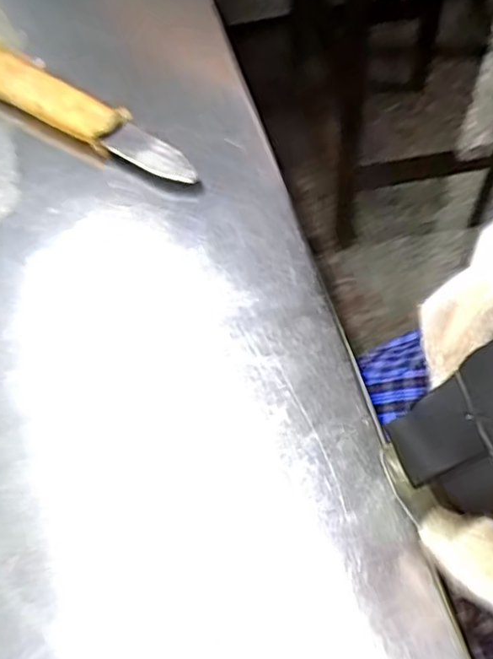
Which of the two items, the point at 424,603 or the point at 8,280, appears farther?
the point at 8,280

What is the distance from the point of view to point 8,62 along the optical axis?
38.6 centimetres

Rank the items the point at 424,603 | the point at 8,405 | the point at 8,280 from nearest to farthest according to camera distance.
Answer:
the point at 424,603, the point at 8,405, the point at 8,280

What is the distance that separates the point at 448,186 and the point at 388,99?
0.826ft

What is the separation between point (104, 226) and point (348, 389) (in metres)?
0.152

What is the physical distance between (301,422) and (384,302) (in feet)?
2.952

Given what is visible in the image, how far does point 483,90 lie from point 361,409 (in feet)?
4.154

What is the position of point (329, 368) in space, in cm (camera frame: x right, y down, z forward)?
(4.0, 1.9, 29.6)

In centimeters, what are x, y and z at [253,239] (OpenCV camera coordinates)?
(0.5, -4.4, 33.7)

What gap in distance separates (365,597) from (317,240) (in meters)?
1.001

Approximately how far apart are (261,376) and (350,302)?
87.6cm

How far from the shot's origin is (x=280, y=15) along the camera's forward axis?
4.587 ft

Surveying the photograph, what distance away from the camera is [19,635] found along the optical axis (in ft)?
0.822

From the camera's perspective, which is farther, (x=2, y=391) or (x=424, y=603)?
(x=2, y=391)

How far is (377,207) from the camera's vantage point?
48.57 inches

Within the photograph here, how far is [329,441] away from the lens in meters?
0.278

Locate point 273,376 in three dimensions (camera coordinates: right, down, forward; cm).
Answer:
(1.3, 2.3, 29.7)

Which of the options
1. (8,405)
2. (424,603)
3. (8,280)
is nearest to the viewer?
(424,603)

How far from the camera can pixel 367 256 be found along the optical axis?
3.884 ft

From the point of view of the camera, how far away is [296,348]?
0.303m

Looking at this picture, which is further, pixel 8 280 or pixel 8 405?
pixel 8 280

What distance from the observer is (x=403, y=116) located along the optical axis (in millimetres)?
1343

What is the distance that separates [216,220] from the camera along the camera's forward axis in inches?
13.51
